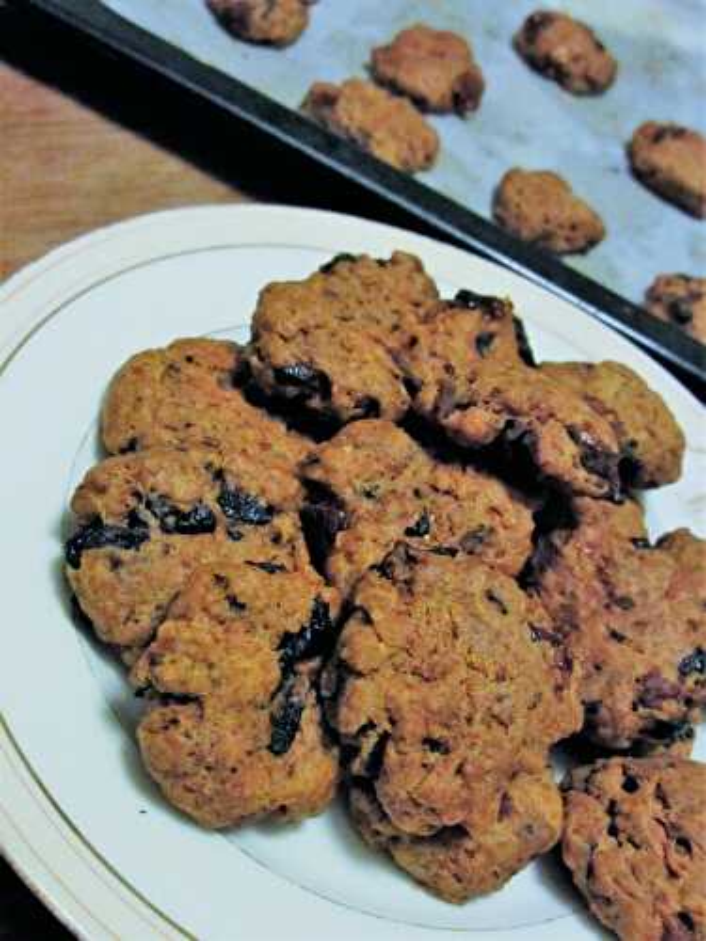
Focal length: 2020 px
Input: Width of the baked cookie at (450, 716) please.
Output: ~48 millimetres
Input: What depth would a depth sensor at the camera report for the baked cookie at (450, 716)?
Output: ~409 millimetres
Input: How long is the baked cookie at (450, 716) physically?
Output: ~70 millimetres
